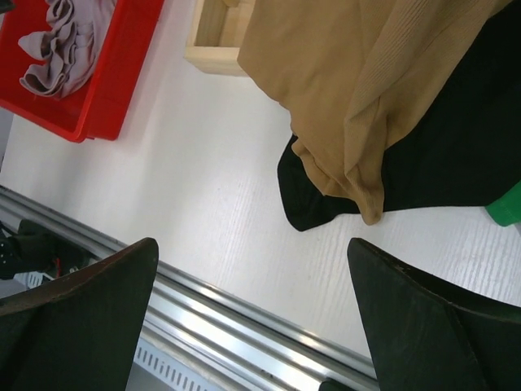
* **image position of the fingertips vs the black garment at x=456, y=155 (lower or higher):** lower
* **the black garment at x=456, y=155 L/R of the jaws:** right
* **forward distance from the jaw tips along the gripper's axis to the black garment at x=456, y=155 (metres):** 0.117
